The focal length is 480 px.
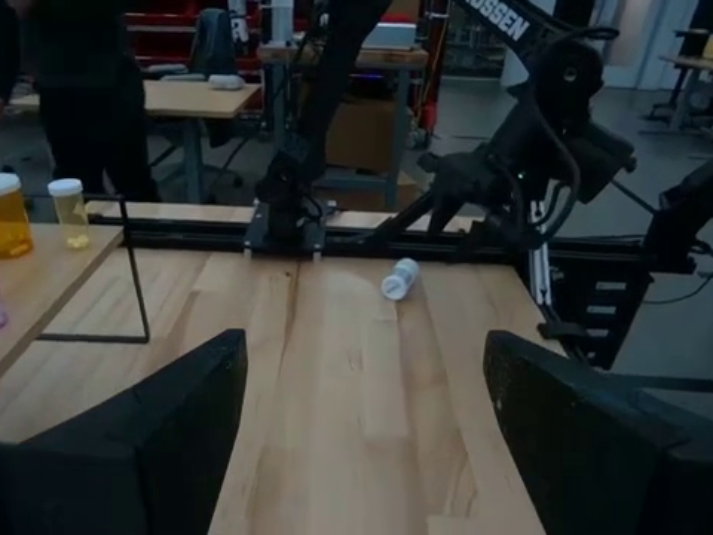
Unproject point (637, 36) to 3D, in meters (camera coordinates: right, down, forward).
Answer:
(3.107, -2.556, 5.486)

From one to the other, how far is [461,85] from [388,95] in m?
3.36

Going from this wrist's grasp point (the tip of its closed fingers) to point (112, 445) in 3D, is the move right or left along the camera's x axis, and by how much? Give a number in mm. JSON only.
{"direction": "left", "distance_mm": 33}

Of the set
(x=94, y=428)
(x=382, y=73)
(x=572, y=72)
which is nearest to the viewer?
(x=94, y=428)

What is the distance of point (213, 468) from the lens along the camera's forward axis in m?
0.08

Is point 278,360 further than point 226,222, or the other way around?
point 226,222

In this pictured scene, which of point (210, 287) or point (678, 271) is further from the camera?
point (678, 271)

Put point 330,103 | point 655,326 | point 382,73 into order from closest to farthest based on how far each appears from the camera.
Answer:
point 330,103, point 655,326, point 382,73

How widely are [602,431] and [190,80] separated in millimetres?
3027

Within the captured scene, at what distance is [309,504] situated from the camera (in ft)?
1.28

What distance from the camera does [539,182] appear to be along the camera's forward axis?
585 mm

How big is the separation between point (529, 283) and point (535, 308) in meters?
0.06

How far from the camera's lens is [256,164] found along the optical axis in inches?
140.03

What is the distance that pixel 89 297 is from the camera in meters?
0.62

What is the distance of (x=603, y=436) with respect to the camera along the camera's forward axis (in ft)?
0.23

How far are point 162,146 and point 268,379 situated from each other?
3.40 meters

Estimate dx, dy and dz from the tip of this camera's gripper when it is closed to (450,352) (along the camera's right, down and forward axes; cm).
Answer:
(10.9, 8.2, 47.4)

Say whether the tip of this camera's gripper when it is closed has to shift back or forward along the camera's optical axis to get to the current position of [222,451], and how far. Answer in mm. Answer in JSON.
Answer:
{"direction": "back", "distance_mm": 22}

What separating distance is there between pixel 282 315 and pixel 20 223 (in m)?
0.31

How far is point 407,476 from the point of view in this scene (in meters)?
0.42

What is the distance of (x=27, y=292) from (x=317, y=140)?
0.41m

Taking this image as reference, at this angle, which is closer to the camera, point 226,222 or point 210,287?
point 210,287

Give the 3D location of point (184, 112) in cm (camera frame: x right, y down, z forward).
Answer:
(-76.7, -69.3, 210.4)

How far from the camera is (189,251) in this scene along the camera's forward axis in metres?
0.76

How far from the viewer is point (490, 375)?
10.7 cm

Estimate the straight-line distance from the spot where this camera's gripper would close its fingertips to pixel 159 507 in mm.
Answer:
57

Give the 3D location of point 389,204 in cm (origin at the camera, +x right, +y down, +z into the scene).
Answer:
(17.8, -34.4, 265.0)
